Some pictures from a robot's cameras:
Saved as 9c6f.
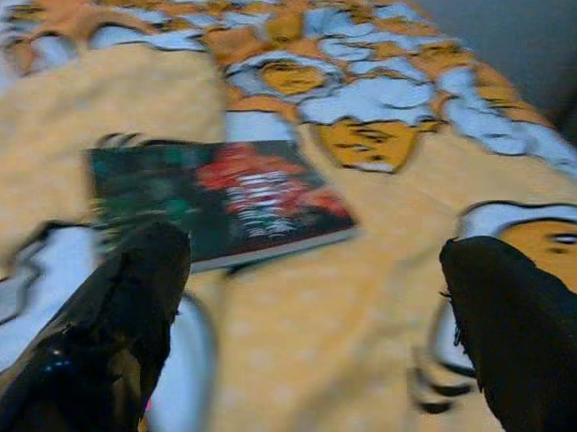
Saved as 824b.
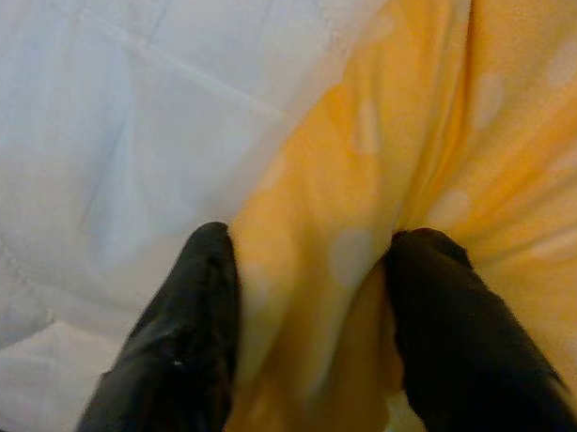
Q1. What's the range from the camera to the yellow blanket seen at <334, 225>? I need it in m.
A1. 0.078 m.

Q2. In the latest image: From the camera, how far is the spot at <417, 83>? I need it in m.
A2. 0.080 m.

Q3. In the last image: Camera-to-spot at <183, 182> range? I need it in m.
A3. 0.102 m.

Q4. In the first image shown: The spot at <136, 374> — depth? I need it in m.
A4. 0.068 m.

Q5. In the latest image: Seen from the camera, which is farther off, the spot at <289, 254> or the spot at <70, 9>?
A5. The spot at <70, 9>.

